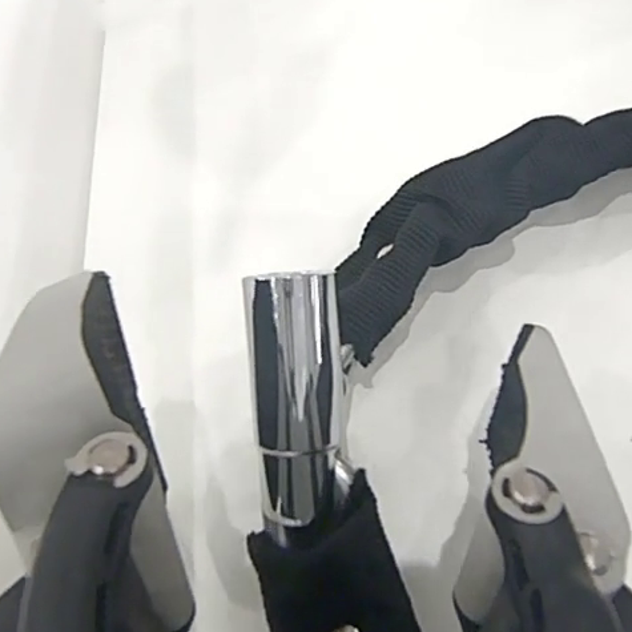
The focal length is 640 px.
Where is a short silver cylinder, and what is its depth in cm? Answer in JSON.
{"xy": [293, 338], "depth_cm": 11.3}
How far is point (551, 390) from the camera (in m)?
0.110
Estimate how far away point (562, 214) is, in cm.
16.8
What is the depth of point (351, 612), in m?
0.113
